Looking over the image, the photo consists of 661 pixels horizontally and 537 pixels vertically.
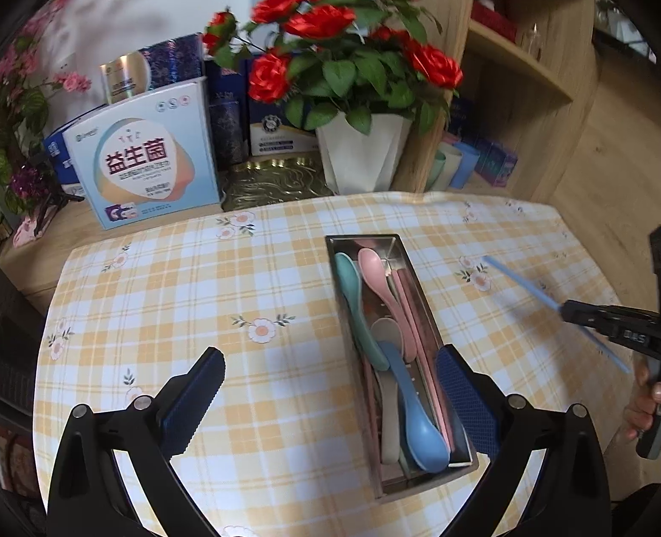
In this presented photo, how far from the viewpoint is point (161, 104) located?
274 millimetres

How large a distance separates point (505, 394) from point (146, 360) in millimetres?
410

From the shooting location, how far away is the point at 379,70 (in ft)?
0.667

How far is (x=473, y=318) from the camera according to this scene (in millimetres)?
299

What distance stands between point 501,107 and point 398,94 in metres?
0.588

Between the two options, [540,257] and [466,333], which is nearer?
[466,333]

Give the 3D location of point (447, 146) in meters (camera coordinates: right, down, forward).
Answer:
(0.260, -0.273, 0.496)

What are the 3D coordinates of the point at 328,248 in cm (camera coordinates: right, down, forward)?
(-0.2, -2.3, 29.9)

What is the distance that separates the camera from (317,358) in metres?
0.253

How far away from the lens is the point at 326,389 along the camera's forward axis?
232 mm

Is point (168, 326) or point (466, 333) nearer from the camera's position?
point (168, 326)

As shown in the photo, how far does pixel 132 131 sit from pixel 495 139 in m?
0.898

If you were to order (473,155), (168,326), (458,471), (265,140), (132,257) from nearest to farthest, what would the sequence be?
1. (458,471)
2. (168,326)
3. (132,257)
4. (473,155)
5. (265,140)

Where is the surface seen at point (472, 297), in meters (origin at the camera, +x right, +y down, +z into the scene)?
(0.195, 0.039, 0.321)

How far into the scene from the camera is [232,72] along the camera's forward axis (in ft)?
1.297

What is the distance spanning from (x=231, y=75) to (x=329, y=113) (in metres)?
0.301

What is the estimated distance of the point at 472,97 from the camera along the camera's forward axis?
624mm

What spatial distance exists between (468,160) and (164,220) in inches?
25.39

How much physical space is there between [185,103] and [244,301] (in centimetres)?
30.9

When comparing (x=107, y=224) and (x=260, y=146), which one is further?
(x=260, y=146)

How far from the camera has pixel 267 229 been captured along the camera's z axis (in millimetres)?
371

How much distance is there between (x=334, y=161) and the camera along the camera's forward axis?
40.4 centimetres

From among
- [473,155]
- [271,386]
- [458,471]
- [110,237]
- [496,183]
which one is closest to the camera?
[458,471]
